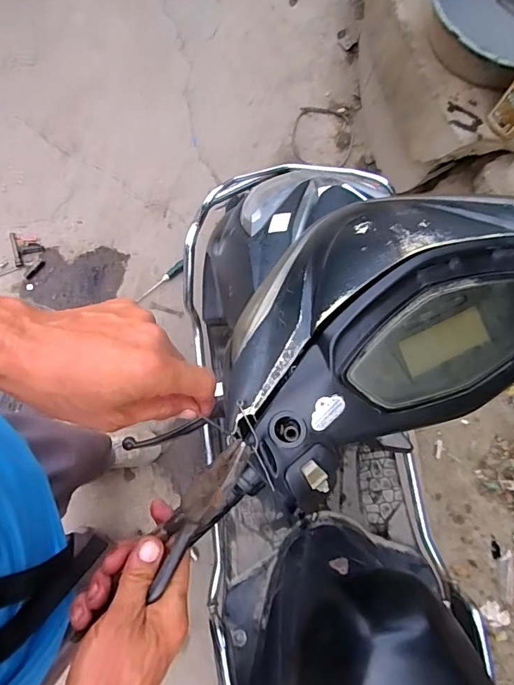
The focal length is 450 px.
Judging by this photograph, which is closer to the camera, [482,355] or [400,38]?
[482,355]

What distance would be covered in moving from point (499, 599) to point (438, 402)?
49.69 inches

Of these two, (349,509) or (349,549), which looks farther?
(349,509)

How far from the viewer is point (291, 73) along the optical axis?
171.5 cm

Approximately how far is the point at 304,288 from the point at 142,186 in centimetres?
130.9

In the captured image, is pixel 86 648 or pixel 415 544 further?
pixel 415 544

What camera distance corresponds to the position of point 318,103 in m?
1.713

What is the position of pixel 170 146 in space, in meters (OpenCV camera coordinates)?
(-0.332, -0.755, 1.633)

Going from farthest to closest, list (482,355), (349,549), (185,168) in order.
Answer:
(185,168) > (349,549) > (482,355)

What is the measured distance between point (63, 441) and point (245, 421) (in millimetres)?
370

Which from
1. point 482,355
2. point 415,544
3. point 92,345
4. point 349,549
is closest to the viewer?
point 92,345

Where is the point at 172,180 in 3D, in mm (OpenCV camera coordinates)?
(-306, -590, 1551)

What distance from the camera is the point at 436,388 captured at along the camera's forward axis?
42.2 centimetres

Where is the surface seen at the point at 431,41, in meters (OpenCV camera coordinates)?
(0.475, -0.823, 1.164)

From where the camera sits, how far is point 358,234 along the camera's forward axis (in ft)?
1.453

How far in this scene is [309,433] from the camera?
0.413 m

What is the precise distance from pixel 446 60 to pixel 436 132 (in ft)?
0.607

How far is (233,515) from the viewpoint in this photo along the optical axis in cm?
100.3

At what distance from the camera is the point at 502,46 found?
1.354 m

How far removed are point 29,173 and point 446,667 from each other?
5.420 ft

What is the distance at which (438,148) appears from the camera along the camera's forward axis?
4.013 ft

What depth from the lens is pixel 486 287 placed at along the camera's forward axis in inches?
16.20

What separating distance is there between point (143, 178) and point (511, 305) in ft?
4.757
